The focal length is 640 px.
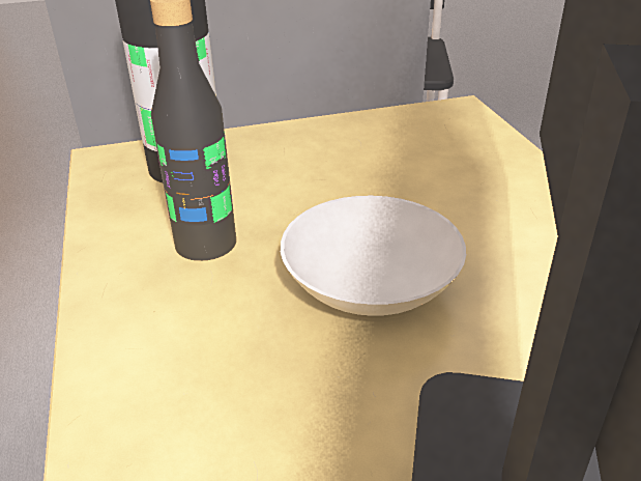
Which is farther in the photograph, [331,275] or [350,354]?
[331,275]

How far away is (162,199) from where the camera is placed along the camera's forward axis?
696 mm

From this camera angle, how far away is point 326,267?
1.916 feet

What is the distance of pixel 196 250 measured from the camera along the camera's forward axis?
23.53 inches

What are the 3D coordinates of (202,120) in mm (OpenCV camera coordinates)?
(-97, -98, 529)

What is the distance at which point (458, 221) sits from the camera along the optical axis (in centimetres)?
65.1

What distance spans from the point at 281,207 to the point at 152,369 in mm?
244

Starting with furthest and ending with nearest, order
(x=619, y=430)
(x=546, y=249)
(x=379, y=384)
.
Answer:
(x=546, y=249), (x=379, y=384), (x=619, y=430)

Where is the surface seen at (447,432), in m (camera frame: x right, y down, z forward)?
(0.084, 0.127, 0.429)

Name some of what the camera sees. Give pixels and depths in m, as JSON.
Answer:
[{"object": "bottle", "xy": [190, 138], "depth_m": 0.532}, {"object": "bowl", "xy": [373, 254], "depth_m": 0.601}]

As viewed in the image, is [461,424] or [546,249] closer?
[461,424]

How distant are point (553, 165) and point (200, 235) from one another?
307mm

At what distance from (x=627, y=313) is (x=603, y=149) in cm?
6.5

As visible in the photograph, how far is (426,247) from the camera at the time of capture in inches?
23.03

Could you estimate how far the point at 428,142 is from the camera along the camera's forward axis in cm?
79.4

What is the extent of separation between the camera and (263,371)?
489 millimetres

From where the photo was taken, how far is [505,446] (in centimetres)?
41.9

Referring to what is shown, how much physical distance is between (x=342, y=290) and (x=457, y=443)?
0.584ft
